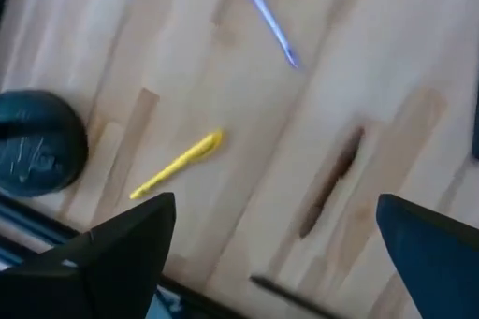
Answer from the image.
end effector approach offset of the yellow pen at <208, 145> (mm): 224
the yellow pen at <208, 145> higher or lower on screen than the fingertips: higher
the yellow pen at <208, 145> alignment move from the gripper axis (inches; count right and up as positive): [-2.2, -2.0]
